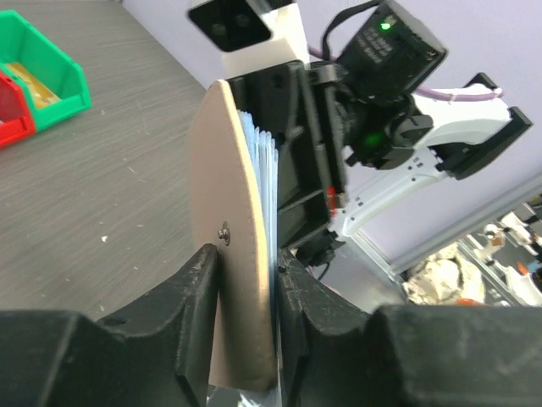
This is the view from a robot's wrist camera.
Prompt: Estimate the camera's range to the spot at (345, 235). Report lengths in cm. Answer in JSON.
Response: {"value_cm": 60.6}

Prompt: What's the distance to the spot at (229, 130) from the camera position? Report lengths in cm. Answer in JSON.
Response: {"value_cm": 13.6}

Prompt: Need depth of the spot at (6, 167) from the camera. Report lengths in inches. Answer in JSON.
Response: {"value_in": 19.2}

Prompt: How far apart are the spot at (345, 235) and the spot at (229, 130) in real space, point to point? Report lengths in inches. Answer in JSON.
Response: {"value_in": 19.5}

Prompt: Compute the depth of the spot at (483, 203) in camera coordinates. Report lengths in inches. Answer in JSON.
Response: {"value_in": 32.2}

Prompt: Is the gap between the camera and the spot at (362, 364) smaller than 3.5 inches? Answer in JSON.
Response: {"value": true}

